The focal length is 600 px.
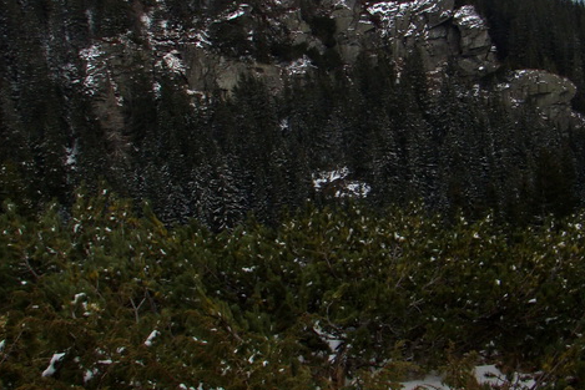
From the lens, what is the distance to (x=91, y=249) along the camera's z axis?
9147mm

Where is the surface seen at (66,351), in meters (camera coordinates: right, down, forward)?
(-1.50, 1.07, 4.42)

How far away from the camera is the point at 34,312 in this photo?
578 cm

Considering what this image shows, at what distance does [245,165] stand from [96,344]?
2934 inches

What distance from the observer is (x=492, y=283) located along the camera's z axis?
7.89 metres

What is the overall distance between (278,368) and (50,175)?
231ft

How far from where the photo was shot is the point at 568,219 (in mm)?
10306

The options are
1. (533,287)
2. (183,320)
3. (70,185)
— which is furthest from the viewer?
(70,185)

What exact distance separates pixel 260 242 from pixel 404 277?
2.35 metres

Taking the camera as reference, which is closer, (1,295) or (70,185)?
(1,295)

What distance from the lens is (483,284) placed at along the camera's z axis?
8.01 meters

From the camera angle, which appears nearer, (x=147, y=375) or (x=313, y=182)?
(x=147, y=375)

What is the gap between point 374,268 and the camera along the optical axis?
8.49 meters

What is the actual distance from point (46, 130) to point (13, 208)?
7220 cm

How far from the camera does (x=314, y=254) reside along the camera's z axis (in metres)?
8.81

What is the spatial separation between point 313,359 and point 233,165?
228ft

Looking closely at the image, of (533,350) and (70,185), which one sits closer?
(533,350)

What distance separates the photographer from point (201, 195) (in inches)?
2752

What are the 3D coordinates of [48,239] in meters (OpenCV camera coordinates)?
(-3.53, 0.66, 9.60)

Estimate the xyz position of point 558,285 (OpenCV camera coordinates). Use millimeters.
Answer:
(3571, 1235, 7668)

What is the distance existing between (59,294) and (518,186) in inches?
2087

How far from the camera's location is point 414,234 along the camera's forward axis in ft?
33.5

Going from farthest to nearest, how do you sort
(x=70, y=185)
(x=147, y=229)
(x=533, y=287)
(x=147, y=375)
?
(x=70, y=185), (x=147, y=229), (x=533, y=287), (x=147, y=375)
